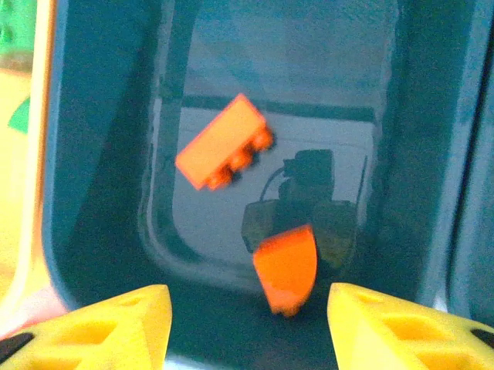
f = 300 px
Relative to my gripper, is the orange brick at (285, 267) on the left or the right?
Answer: right
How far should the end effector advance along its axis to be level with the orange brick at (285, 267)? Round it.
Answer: 5 centimeters
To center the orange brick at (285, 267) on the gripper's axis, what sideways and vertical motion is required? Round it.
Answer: 2 centimeters right / 3 centimeters down
